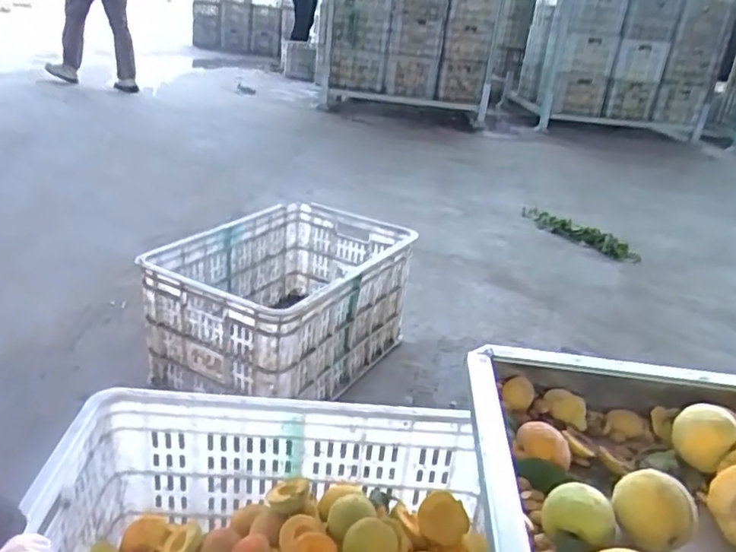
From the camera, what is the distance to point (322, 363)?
3.906ft

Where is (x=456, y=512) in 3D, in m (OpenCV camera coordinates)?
(0.118, 0.317, 0.811)

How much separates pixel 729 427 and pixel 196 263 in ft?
3.389

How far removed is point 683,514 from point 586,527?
6.8 centimetres

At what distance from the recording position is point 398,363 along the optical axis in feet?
4.717

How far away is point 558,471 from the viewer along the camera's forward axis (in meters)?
0.489

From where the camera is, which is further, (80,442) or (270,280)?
(270,280)

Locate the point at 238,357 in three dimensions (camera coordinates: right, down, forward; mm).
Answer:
(-237, 149, 1093)

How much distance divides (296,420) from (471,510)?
279 mm

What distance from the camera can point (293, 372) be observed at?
109.8 cm

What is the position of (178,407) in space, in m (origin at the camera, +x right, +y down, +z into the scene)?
(-0.245, 0.169, 0.773)

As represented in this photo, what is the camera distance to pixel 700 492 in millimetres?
505

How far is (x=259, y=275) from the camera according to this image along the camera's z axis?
1512mm

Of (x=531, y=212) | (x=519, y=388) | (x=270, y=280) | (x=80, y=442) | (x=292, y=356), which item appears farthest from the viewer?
(x=531, y=212)

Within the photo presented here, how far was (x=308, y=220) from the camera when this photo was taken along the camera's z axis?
5.148 ft

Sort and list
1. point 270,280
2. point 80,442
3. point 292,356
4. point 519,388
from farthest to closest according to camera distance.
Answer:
point 270,280 → point 292,356 → point 80,442 → point 519,388

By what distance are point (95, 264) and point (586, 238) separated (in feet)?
5.797

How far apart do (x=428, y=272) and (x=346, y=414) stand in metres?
1.130

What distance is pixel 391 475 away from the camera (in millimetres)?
833

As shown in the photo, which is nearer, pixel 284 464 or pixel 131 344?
pixel 284 464

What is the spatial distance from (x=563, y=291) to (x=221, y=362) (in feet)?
4.015

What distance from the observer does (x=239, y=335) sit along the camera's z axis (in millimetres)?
1067
